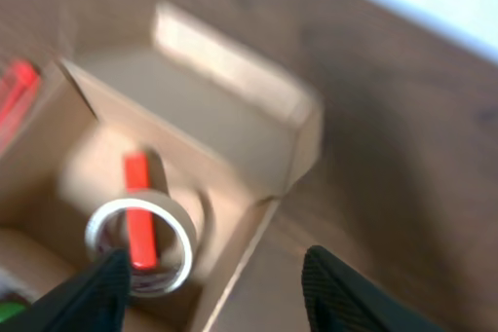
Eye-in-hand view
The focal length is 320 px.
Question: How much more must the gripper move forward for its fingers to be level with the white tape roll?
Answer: Approx. 5.2 inches.

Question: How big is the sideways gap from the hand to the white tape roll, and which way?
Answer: Left 1.9 inches.

